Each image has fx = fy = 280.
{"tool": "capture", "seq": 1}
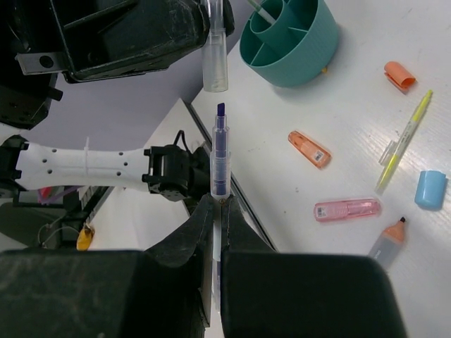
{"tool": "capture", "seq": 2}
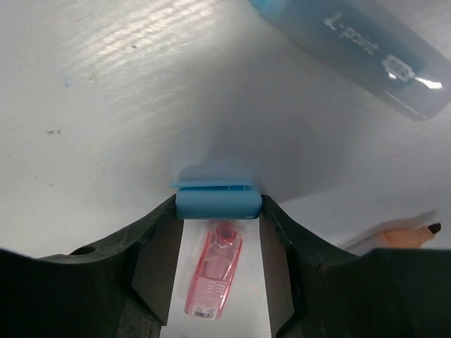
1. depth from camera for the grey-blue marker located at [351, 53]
97 mm
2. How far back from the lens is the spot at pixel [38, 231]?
171 mm
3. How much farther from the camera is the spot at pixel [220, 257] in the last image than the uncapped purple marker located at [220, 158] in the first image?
35 mm
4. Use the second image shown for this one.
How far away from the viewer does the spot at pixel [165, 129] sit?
129 mm
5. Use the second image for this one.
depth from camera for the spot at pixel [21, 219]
167 mm
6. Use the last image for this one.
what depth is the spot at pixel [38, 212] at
163 mm
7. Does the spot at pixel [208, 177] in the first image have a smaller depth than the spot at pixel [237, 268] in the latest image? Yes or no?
No
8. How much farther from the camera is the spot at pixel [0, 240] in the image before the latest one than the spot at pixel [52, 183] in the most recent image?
2132 mm
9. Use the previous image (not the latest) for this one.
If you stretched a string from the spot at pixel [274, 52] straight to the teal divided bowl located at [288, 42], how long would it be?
30 mm
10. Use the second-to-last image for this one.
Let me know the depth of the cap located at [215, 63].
108 mm
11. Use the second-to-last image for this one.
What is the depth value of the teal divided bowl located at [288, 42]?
431 mm
